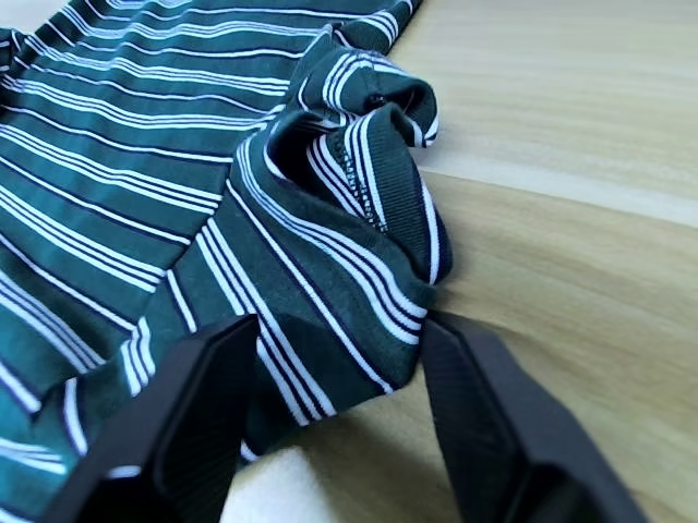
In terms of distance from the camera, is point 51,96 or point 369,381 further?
point 51,96

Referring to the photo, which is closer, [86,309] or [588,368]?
[588,368]

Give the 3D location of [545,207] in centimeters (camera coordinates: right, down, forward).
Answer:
(6.8, -2.5, 11.4)

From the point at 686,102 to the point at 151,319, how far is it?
21.9cm

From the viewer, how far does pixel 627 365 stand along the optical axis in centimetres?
9.1

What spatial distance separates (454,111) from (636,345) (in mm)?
112

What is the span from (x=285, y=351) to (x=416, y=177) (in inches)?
2.75

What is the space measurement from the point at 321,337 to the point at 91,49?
1.167 feet

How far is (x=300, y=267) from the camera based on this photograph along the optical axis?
0.12m

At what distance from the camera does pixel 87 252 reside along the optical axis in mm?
169

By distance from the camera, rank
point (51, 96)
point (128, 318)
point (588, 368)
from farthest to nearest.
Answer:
1. point (51, 96)
2. point (128, 318)
3. point (588, 368)

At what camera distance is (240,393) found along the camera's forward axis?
8.4cm

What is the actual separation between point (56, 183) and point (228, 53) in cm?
13.4

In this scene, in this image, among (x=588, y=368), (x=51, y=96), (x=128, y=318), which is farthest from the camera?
(x=51, y=96)

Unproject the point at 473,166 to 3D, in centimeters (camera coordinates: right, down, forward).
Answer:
(5.0, -4.5, 13.0)

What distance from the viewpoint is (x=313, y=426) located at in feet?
0.36

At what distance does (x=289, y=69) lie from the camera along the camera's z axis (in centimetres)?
18.4

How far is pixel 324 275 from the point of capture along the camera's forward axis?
4.36 inches

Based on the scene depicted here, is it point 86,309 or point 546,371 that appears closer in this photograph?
point 546,371

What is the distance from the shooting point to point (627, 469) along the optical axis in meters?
0.09

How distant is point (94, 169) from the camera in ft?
0.65

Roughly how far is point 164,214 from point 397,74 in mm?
125

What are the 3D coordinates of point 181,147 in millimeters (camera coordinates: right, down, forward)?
(-91, -72, 182)
